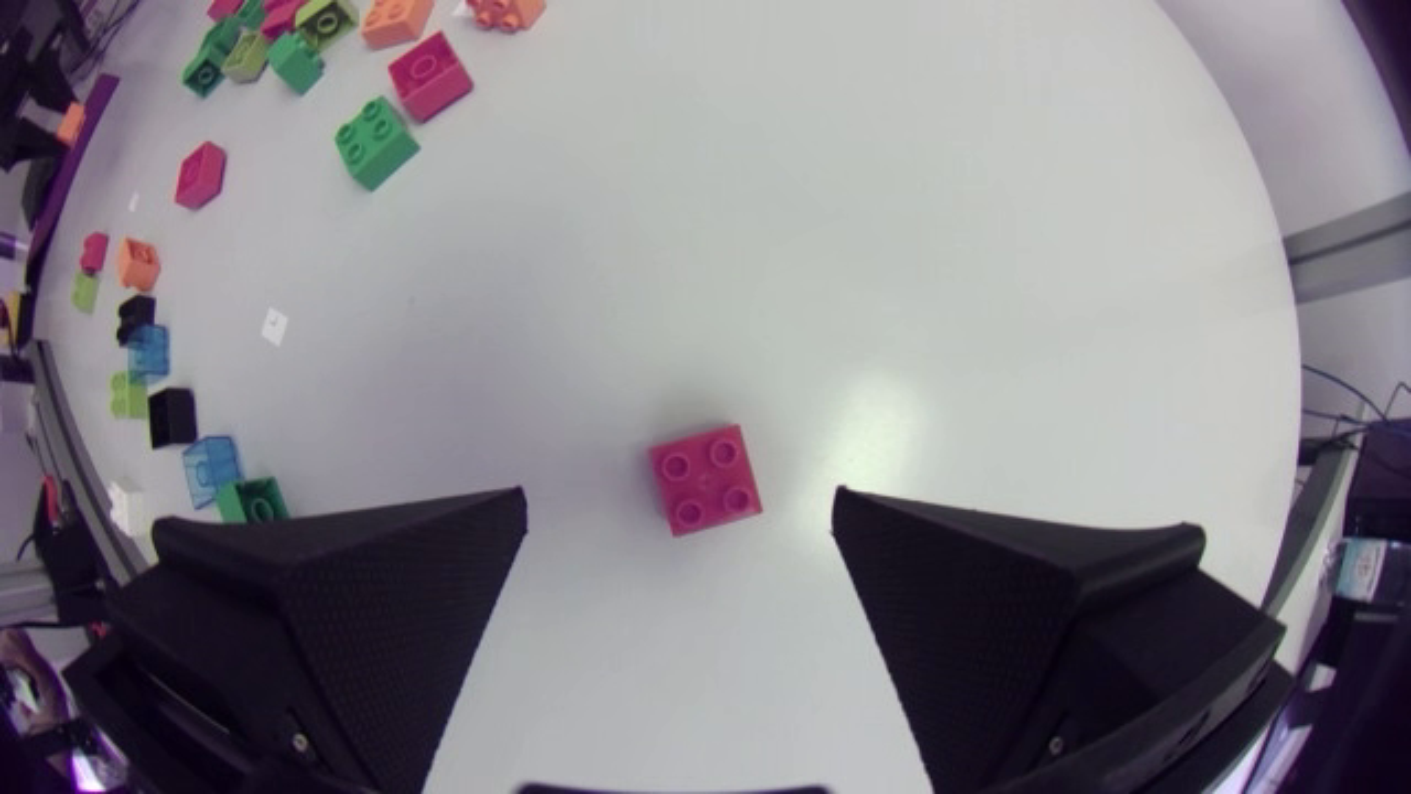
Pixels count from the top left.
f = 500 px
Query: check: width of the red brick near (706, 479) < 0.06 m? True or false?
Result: true
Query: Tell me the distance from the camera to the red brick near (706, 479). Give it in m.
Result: 0.163 m
